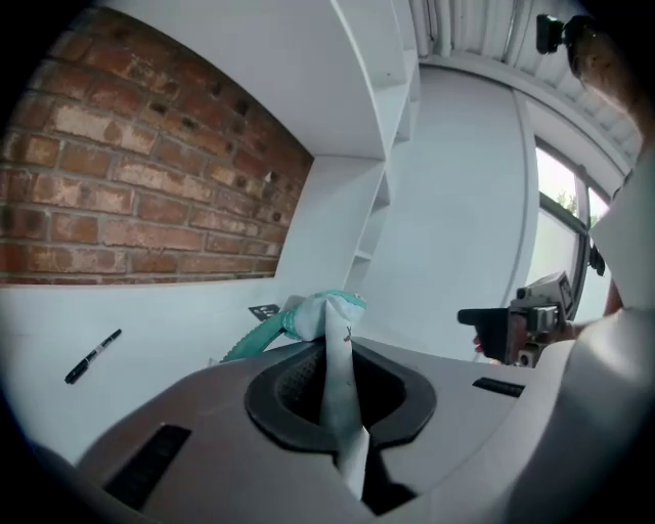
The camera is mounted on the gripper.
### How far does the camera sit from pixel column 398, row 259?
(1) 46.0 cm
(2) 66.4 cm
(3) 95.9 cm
2

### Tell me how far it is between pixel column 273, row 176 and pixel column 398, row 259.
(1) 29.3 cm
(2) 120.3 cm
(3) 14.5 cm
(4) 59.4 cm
4

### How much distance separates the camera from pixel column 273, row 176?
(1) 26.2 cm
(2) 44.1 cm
2

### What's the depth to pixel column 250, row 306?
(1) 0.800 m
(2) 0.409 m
2

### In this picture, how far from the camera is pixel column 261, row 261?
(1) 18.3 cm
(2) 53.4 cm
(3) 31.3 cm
2

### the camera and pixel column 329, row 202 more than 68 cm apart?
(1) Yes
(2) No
2

